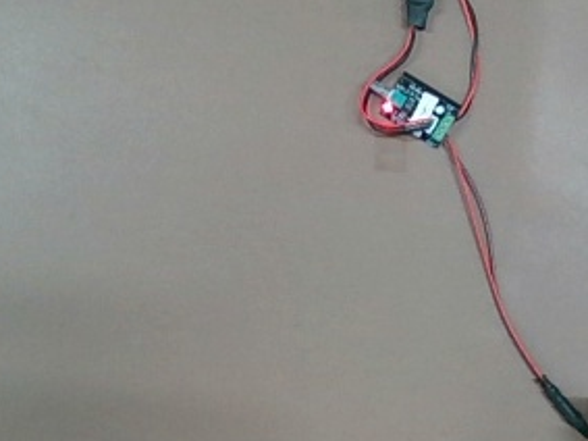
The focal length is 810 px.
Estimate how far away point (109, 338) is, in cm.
59.5
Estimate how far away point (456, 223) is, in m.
0.593
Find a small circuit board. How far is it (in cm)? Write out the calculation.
Location: (414, 102)
Edge pixels: (389, 92), (450, 127)
Apparent size = √((450 − 389)² + (127 − 92)²) = 70 px
True size ≈ 5.0 cm
Depth = focal length × true size / apparent size = 810 × 5.0 / 70 = 57.9 cm
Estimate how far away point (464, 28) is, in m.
0.578
